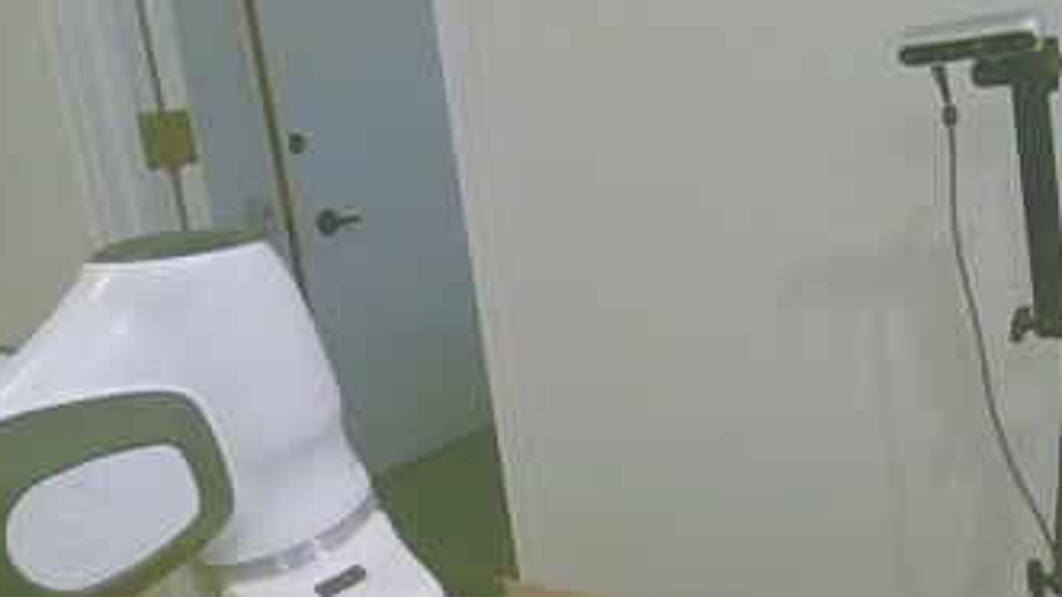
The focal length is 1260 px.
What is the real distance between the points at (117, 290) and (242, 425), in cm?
7.0
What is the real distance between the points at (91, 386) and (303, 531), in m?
0.104
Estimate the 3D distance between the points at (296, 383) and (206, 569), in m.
0.090
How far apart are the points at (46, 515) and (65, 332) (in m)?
0.075
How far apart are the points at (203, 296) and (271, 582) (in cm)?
12.2
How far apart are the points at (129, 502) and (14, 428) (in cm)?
4.7
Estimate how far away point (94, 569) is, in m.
0.458
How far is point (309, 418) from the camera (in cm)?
51.7
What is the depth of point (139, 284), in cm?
48.1
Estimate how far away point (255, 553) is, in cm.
51.9
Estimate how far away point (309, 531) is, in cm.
52.3
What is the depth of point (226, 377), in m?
0.494
